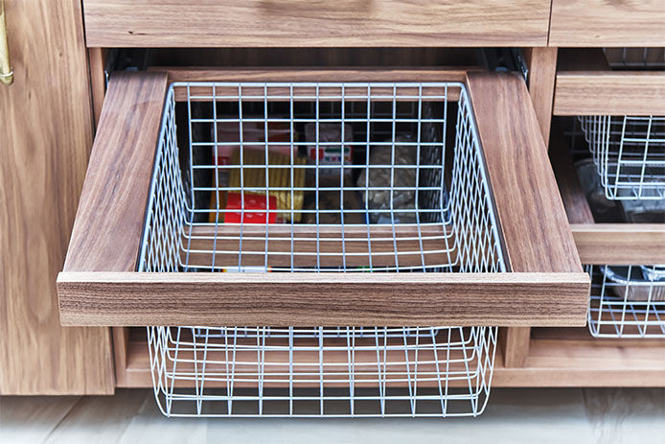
Operator: Work out which of the yellow food package and the wood drawer frame @ (x=445, y=295) is closer to the camera. Tell me briefly.
Robot: The wood drawer frame is the nearer one.
Operator: Quick one: depth of the wire mesh basket @ (x=320, y=223)? Tell me briefly.
Robot: Somewhere near 1.88m.
Operator: I'm wondering whether the wire mesh basket @ (x=320, y=223) is less wide than 0.3m.
Robot: nope
Operator: Length of the wood drawer frame @ (x=445, y=295) (longest side)? Tell me briefly.
Robot: I'd put the wood drawer frame @ (x=445, y=295) at 0.49m.
